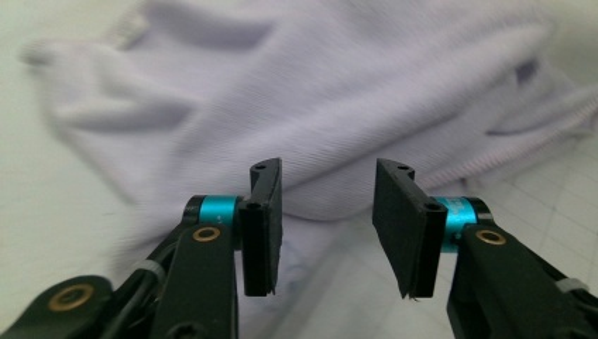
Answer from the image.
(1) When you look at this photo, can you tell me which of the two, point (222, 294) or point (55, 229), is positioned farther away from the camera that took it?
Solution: point (55, 229)
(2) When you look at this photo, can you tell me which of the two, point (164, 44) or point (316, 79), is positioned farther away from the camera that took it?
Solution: point (164, 44)
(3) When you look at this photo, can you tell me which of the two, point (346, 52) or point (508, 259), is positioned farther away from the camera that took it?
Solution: point (346, 52)
